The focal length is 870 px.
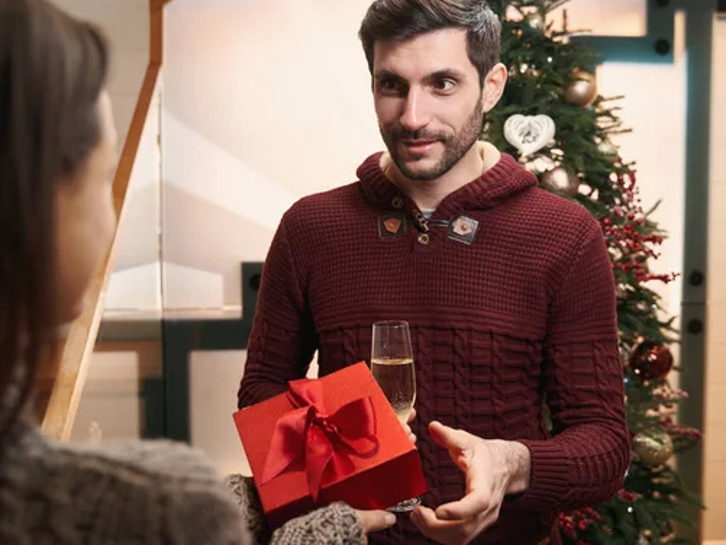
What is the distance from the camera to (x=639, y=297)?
9.22ft

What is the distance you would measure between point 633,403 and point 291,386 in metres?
1.88

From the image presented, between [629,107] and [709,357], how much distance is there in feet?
3.83

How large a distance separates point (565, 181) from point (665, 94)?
132 cm

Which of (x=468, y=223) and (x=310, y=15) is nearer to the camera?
(x=468, y=223)

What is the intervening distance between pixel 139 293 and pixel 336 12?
1.48 metres

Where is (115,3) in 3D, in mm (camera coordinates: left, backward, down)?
(1112, -3873, -1207)

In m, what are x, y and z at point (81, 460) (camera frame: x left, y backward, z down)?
(0.20, -0.61, 0.13)

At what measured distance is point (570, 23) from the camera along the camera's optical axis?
3635 millimetres

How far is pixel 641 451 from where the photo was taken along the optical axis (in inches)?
110

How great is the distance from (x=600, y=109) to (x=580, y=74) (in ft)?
0.67

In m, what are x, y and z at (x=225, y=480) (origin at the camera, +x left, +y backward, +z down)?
(0.21, -1.33, 0.32)

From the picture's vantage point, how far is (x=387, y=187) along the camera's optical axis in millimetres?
1626

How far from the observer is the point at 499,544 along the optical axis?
4.93ft

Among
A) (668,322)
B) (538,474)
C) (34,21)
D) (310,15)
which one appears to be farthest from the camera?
(310,15)

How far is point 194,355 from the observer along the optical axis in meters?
3.80

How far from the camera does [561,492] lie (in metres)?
1.42

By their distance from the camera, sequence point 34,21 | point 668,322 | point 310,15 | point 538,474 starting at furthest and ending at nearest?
point 310,15 > point 668,322 > point 538,474 > point 34,21

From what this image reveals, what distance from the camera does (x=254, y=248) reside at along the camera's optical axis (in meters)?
3.77

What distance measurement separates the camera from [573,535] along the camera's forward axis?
2611 mm

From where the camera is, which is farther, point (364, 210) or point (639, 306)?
point (639, 306)

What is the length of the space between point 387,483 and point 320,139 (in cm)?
268

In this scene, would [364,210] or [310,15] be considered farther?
[310,15]
